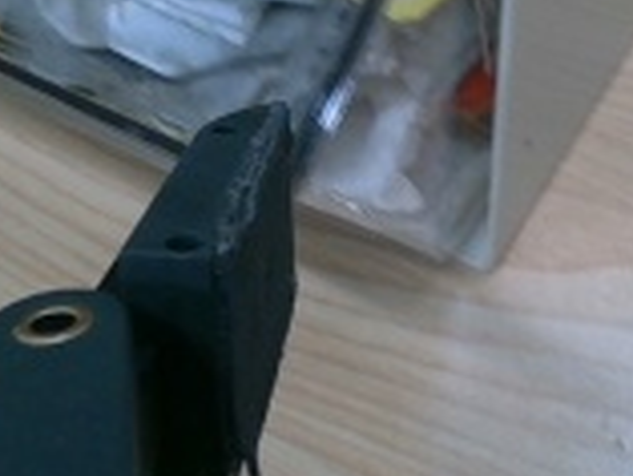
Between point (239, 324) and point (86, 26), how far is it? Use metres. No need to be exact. 0.12 m
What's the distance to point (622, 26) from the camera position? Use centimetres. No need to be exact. 22 cm
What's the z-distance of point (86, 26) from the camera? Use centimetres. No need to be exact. 18 cm
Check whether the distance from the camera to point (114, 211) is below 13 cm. No
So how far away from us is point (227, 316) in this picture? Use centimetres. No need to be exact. 8 cm
